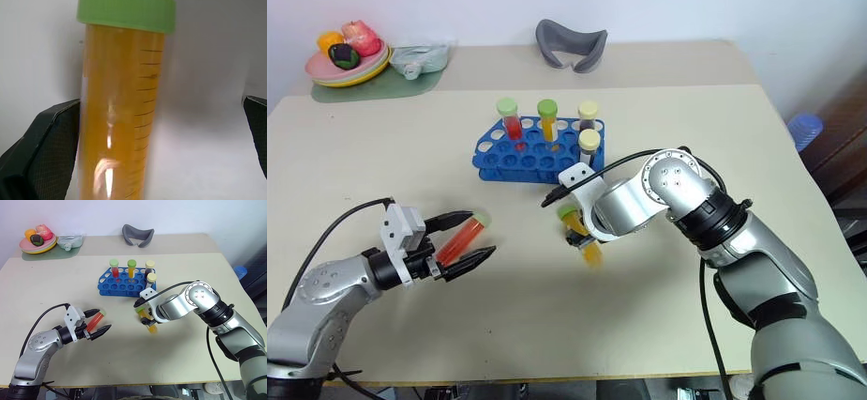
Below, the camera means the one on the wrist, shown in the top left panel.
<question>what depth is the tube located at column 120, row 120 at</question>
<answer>Close to 0.081 m.</answer>
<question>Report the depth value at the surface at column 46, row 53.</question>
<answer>Around 0.102 m.</answer>
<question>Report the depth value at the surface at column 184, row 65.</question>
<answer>The surface at column 184, row 65 sits about 0.101 m away.</answer>
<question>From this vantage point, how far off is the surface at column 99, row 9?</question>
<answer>Roughly 0.072 m from the viewpoint.</answer>
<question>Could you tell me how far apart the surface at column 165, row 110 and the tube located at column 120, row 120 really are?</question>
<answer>Best guess: 0.034 m.</answer>
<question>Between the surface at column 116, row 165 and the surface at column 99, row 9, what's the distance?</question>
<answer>~0.057 m</answer>
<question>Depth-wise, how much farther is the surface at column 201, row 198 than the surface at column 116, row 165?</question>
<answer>That's about 0.034 m.</answer>
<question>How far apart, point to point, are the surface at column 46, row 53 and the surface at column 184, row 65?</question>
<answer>roughly 0.062 m</answer>
